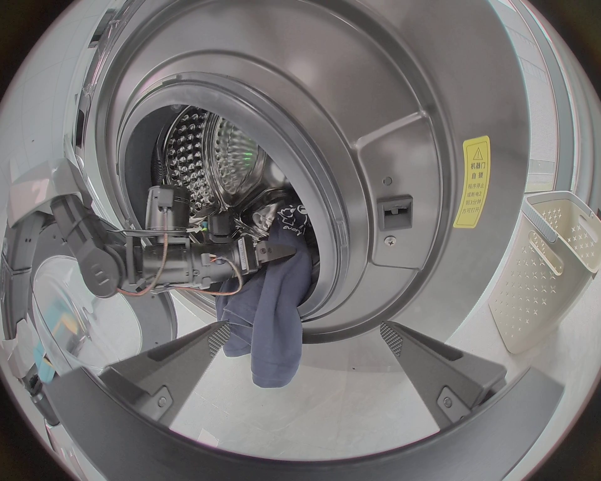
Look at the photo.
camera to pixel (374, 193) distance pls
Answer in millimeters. ~88 millimeters.
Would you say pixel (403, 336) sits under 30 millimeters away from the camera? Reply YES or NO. NO.
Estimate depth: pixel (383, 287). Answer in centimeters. ~13.2 centimeters.
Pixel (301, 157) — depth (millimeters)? ~84 millimeters.
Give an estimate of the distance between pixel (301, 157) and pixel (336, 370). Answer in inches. ~20.8 inches.
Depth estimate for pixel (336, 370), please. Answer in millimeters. ~384 millimeters.
